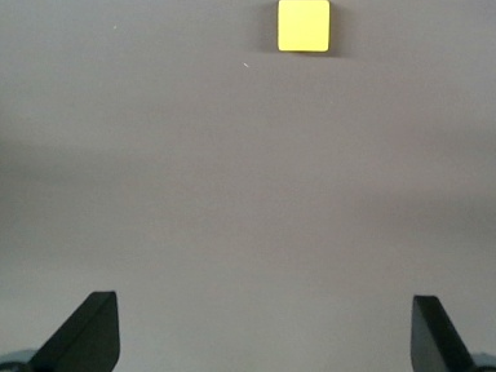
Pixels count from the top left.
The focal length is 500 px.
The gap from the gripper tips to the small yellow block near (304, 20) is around 36 cm.
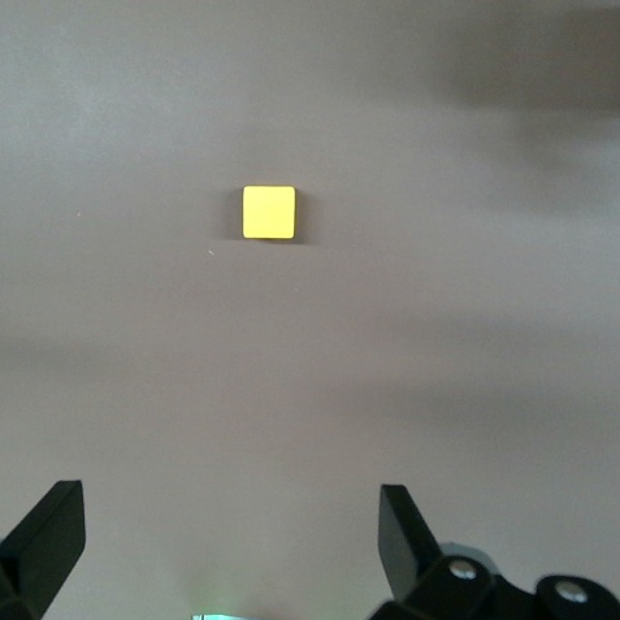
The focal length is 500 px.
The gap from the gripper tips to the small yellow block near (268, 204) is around 36 cm.
